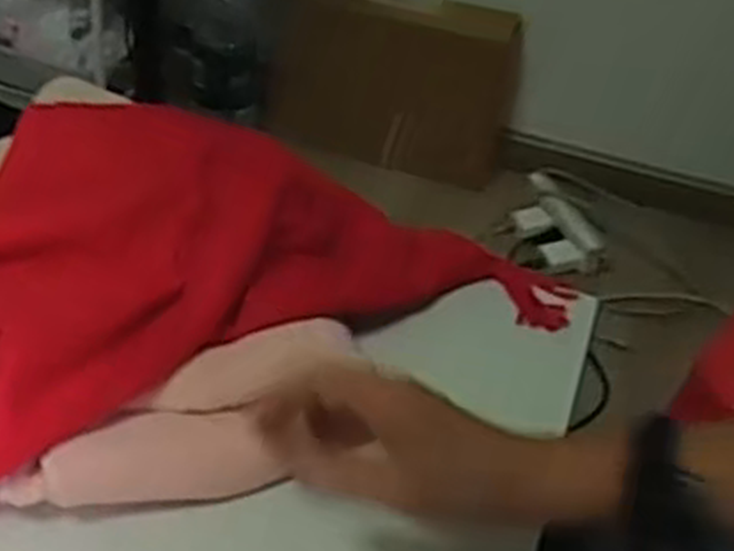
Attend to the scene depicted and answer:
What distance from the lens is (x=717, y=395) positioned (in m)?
1.012

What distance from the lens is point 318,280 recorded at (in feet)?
2.414

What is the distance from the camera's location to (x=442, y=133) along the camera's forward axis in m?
1.656

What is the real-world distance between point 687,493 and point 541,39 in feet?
3.541

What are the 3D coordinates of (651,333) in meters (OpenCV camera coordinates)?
(0.357, 0.074, 1.428)

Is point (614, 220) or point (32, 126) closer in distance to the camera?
point (32, 126)

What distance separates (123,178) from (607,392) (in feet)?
2.640

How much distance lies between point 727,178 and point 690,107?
0.154 metres

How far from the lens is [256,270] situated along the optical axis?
707 millimetres

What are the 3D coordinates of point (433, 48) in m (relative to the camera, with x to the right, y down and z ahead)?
(0.090, -0.313, 1.519)

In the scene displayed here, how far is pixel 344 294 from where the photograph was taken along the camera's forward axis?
744 millimetres

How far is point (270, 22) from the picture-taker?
62.01 inches

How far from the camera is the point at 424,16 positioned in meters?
1.509

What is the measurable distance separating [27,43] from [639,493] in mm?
1358

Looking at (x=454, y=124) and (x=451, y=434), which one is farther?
(x=454, y=124)

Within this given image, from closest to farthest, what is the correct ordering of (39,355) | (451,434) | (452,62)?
(451,434) → (39,355) → (452,62)

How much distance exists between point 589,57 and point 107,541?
3.605ft

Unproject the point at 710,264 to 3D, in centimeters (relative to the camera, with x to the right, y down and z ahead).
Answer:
(46.6, -1.5, 155.2)

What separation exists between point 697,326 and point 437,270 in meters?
0.749

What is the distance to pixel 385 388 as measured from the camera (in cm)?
54.3

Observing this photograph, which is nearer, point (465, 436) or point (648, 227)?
point (465, 436)

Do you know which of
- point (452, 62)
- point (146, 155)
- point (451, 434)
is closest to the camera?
point (451, 434)

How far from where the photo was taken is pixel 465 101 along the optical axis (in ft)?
5.269
